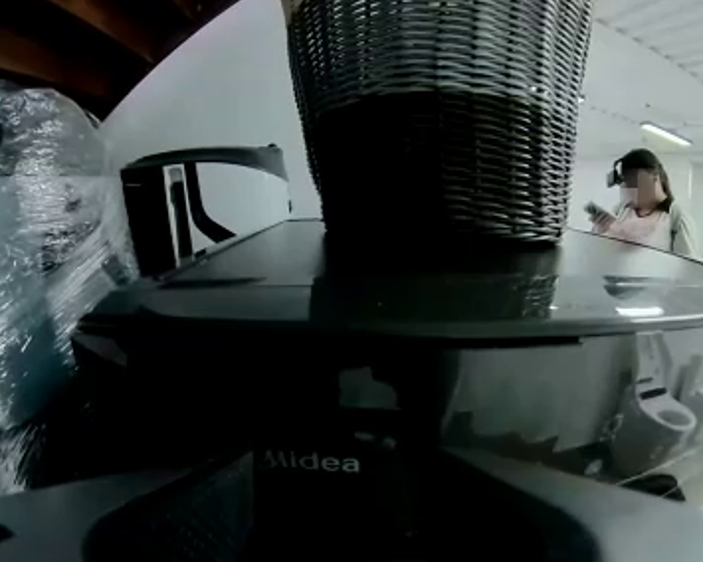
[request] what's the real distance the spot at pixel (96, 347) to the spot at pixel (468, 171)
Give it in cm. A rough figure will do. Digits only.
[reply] 29
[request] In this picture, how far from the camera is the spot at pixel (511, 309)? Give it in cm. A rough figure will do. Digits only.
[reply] 10
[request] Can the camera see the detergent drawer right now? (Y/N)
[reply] N
